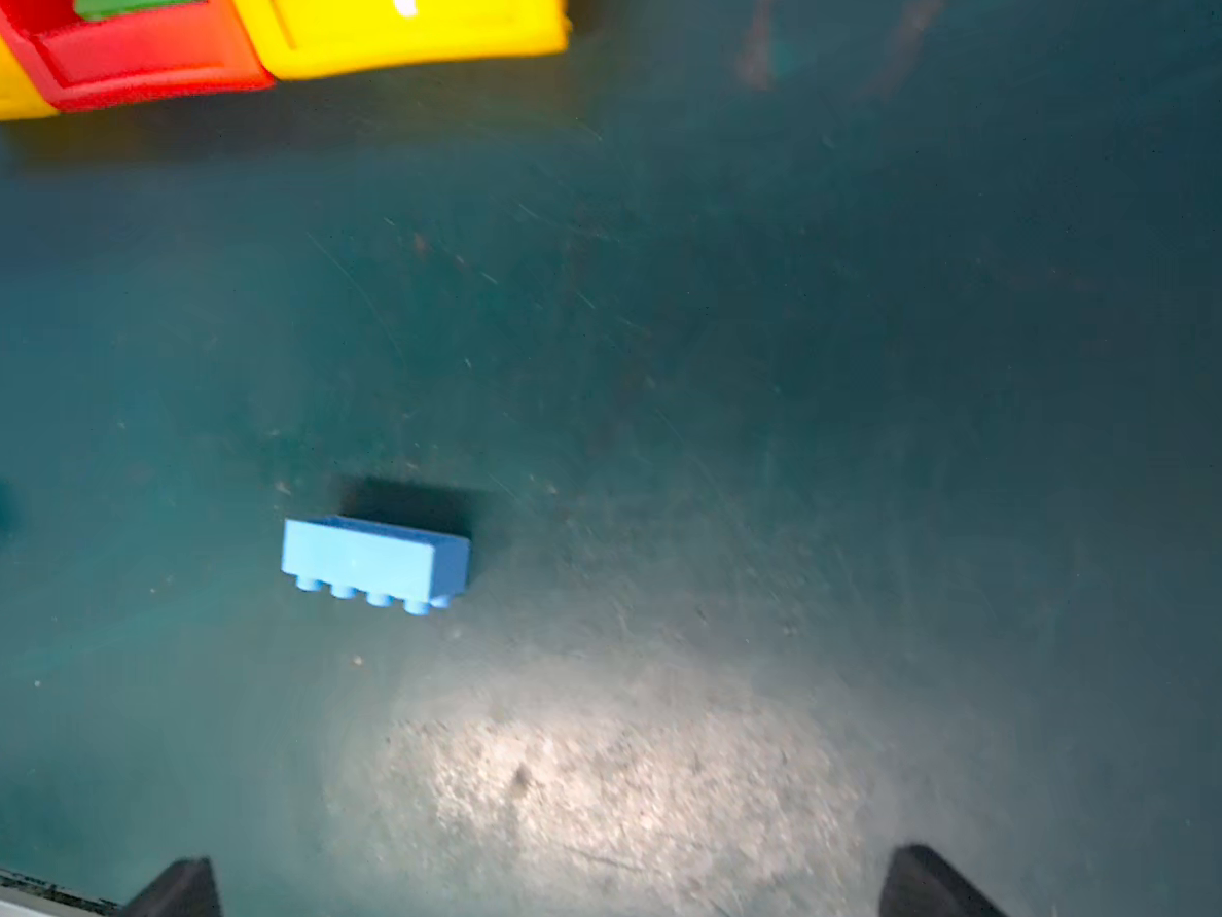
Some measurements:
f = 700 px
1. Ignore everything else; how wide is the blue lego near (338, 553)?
26 mm
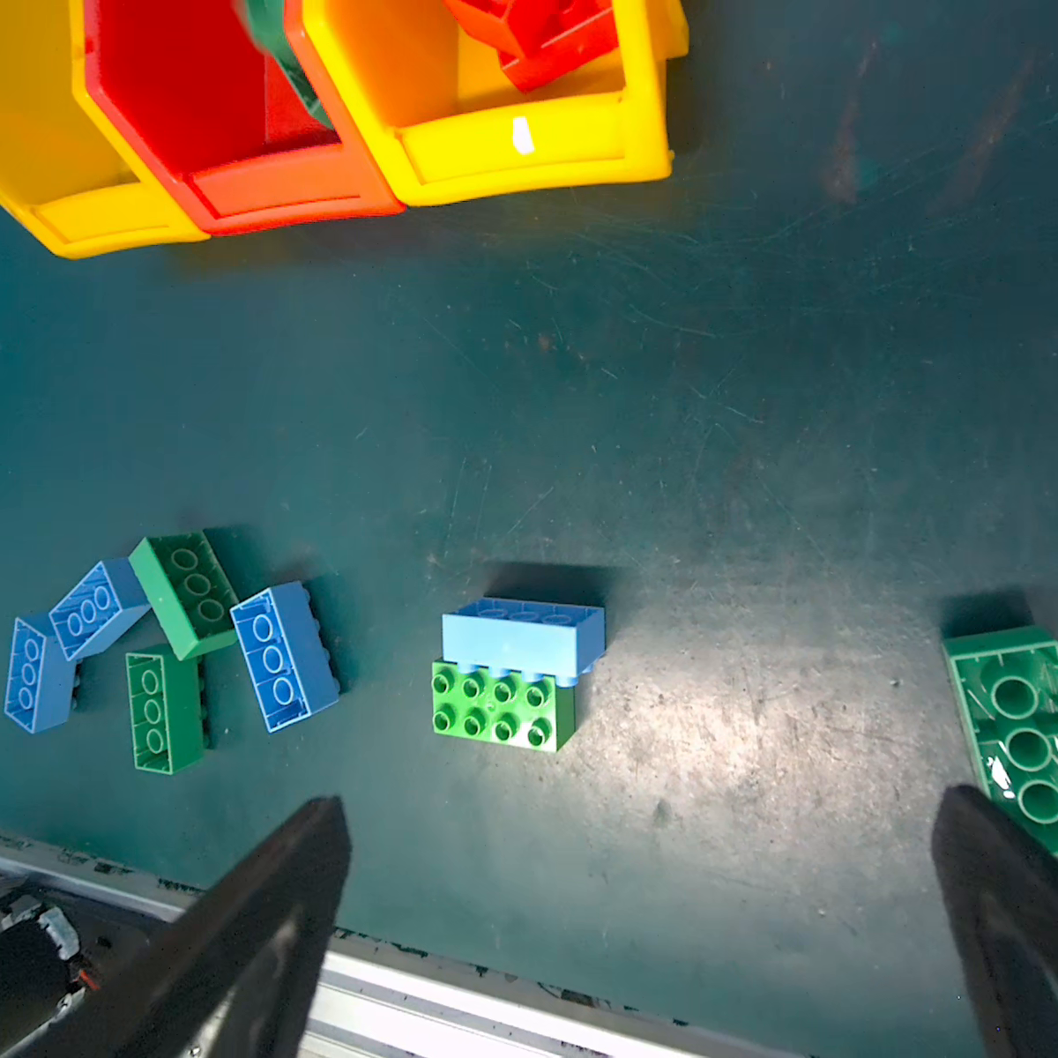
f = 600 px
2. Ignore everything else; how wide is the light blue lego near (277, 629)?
42 mm
